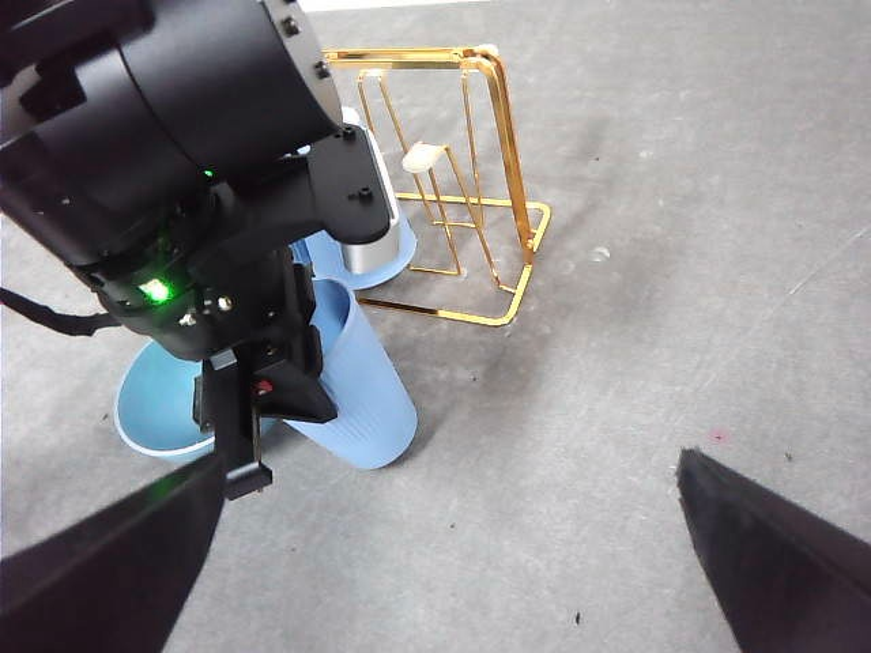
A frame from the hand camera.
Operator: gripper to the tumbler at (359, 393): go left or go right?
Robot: Left.
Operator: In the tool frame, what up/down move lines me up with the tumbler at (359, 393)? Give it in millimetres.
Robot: Down 81 millimetres.
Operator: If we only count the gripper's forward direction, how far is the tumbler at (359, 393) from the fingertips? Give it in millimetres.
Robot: 189 millimetres.
